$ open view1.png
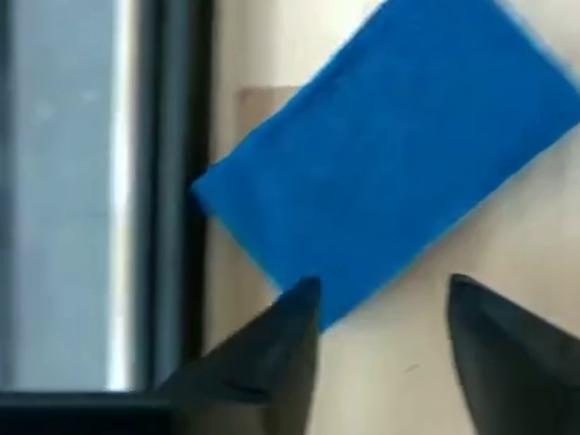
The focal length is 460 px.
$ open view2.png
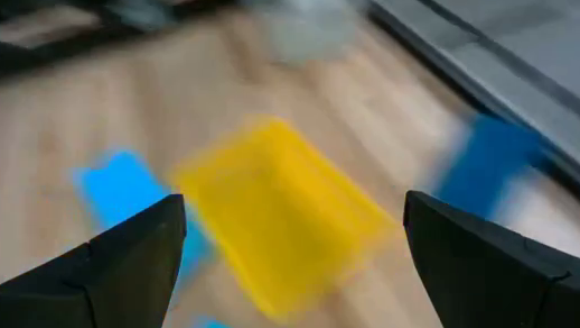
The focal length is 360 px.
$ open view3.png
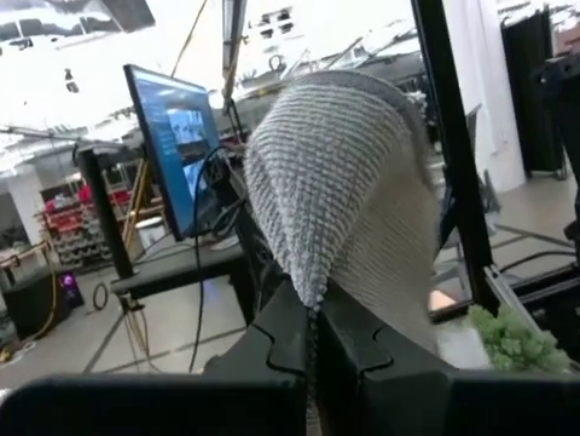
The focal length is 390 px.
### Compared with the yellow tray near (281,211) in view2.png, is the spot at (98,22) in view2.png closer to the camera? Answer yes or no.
no

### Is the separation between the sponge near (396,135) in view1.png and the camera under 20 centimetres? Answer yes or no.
yes

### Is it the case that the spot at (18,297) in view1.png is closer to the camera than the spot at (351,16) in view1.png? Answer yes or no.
no

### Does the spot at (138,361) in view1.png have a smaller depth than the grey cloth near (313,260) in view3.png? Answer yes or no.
no

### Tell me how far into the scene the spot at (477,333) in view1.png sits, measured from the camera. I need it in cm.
roughly 8.3 centimetres

